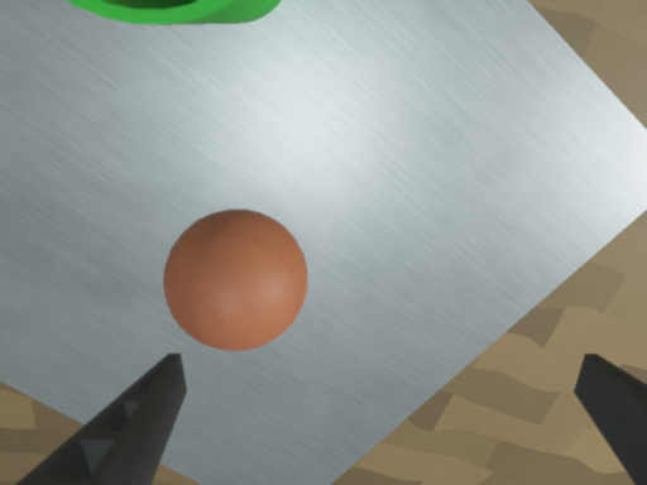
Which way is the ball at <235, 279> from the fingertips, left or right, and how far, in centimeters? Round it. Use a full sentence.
With respect to the gripper tips, the lateral displacement of the ball at <235, 279> is 5 centimeters to the left.
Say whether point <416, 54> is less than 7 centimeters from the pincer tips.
No.
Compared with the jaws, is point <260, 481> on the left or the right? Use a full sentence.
With respect to the fingers, point <260, 481> is located on the left.
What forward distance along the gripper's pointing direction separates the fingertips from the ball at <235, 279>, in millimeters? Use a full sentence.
To be level with the ball at <235, 279>, the gripper must still advance 55 millimeters.
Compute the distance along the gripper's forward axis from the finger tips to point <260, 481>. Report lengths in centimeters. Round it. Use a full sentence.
Only counting the approach direction, point <260, 481> is forward of the fingertip plane by 12 centimeters.
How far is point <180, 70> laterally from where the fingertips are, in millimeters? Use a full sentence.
Seen from the wrist camera, point <180, 70> is offset from the fingertips by 84 millimeters to the left.
